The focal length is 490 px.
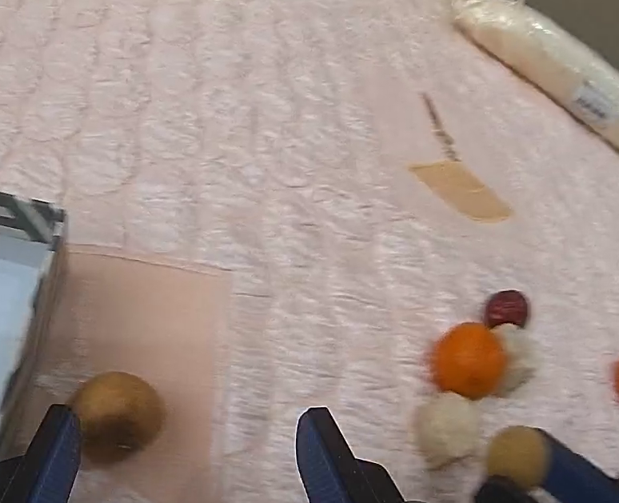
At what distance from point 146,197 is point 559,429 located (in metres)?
0.228

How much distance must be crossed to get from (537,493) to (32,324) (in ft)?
0.579

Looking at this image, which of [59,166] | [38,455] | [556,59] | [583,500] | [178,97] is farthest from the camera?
[556,59]

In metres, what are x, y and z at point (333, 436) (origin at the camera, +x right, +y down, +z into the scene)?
(0.007, 0.041, 0.105)

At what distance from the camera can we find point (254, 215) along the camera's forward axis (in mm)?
207

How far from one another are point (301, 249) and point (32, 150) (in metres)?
0.121

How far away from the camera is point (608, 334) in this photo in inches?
11.13

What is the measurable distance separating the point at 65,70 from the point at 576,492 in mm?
286

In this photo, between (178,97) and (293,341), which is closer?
(293,341)

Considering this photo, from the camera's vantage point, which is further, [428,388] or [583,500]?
[428,388]

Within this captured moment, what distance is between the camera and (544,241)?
0.297m

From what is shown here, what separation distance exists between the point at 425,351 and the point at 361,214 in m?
0.070

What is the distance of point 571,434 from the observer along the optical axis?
22.3 centimetres

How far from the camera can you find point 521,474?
0.469 ft

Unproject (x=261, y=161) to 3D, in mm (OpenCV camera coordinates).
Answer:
(-21, -42, 226)

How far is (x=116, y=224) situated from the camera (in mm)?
177

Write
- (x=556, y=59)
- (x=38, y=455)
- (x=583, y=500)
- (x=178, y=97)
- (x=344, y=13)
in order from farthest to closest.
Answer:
(x=556, y=59) → (x=344, y=13) → (x=178, y=97) → (x=583, y=500) → (x=38, y=455)

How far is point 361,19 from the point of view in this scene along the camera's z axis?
360mm

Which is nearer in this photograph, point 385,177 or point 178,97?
point 178,97

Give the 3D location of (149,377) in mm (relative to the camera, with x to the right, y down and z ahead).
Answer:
(-52, 41, 152)

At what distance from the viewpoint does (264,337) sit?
17.8 cm

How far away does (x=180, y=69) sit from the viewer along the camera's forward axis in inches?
9.50

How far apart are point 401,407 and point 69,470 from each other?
0.428 feet
